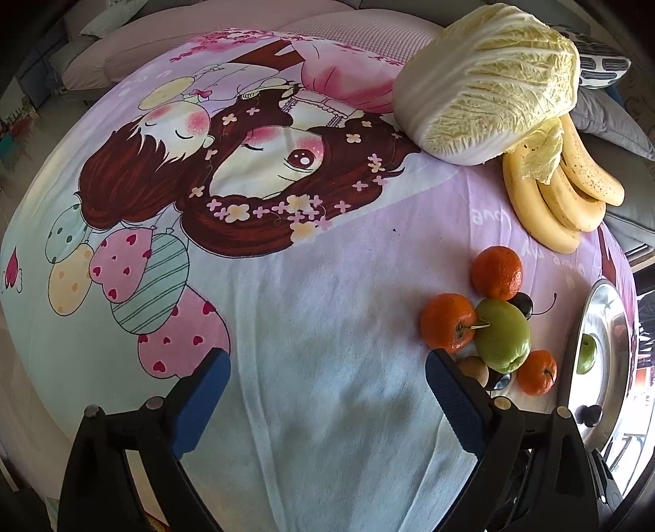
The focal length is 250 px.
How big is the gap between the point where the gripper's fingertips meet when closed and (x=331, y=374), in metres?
0.02

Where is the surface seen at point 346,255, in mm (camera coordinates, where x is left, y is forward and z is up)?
(-12, 154, 16)

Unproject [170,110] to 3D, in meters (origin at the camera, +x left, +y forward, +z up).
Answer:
(0.147, 0.161, 0.161)

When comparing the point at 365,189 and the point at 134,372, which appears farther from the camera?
the point at 365,189

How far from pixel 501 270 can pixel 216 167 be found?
0.21 metres

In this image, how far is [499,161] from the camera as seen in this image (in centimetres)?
19.7

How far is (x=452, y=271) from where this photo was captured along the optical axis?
15.9 cm

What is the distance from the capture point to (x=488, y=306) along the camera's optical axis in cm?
13.3

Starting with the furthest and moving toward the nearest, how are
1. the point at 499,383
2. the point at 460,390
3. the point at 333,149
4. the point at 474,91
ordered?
the point at 333,149
the point at 499,383
the point at 474,91
the point at 460,390

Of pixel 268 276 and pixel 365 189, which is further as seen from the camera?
pixel 365 189

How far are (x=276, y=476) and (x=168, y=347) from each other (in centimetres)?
10.1

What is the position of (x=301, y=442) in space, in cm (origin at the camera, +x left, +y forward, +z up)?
(1.4, 12.2, -9.2)

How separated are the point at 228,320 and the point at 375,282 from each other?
0.09 meters

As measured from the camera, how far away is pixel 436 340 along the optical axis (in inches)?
5.14

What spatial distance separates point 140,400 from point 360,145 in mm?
243

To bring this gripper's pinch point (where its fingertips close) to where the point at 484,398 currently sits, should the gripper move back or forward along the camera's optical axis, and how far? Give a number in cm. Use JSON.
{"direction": "back", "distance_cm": 6.2}

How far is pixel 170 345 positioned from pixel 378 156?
201 millimetres

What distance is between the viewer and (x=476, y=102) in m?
0.11

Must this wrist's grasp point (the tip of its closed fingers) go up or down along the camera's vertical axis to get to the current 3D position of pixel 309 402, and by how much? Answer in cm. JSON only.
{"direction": "down", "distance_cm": 3.3}

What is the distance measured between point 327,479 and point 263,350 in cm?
8.9

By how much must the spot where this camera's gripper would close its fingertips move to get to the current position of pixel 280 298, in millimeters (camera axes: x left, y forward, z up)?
(26, 13, 25)

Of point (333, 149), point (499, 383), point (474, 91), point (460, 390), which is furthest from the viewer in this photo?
point (333, 149)

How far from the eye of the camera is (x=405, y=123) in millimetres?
170

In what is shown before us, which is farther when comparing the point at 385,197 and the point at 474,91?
the point at 385,197

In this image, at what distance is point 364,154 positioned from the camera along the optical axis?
17.8cm

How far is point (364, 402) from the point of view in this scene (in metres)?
0.13

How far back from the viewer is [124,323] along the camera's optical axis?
4.94 inches
